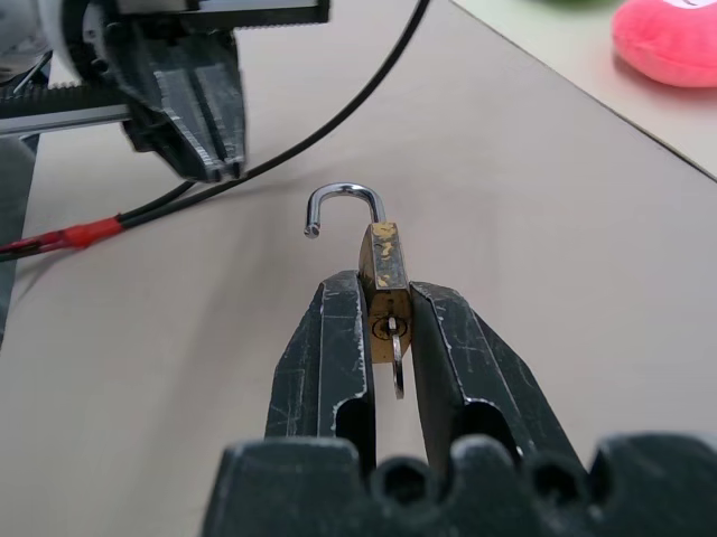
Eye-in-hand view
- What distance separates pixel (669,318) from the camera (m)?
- 0.191m.
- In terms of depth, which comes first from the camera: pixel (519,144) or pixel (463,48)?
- Pretty sure it's pixel (519,144).
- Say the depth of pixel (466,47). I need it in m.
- It's about 0.366m away.
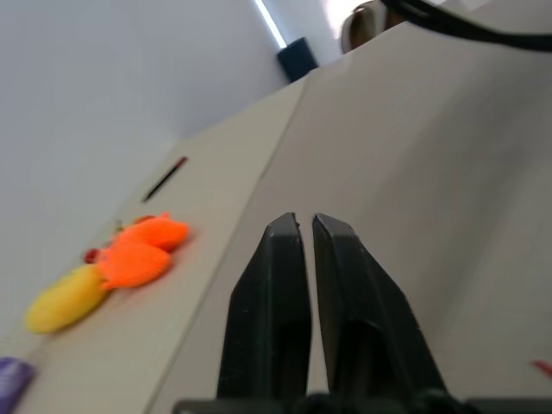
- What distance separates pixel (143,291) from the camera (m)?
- 0.343m.
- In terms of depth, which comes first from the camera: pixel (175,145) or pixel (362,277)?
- Pretty sure it's pixel (362,277).
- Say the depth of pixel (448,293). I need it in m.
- It's about 0.157m away.
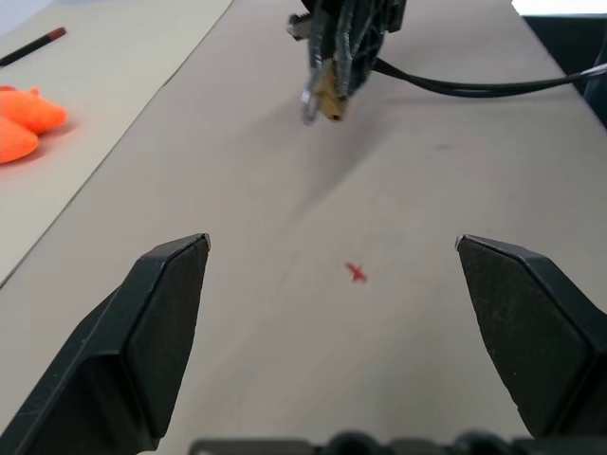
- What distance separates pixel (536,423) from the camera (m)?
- 0.071m.
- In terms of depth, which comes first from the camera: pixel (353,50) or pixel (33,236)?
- Pretty sure it's pixel (353,50).
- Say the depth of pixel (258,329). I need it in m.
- It's about 0.183m away.
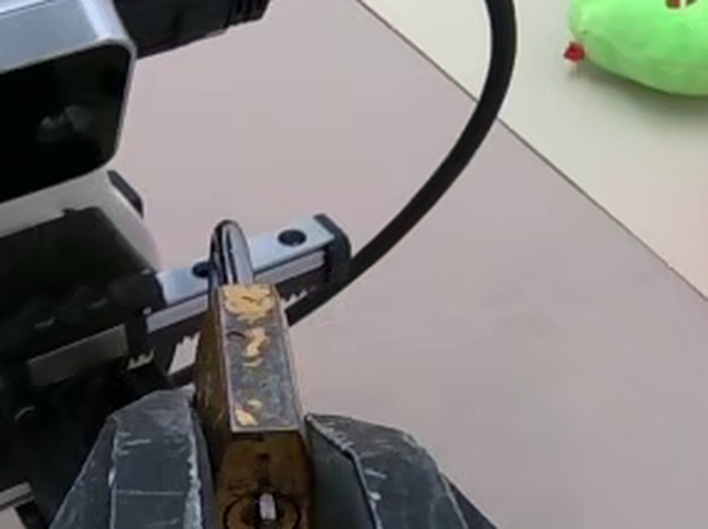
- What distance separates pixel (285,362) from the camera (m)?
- 0.100m.
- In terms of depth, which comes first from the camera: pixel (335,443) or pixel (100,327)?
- Pretty sure it's pixel (335,443).
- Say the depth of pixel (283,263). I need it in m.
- It's about 0.199m away.
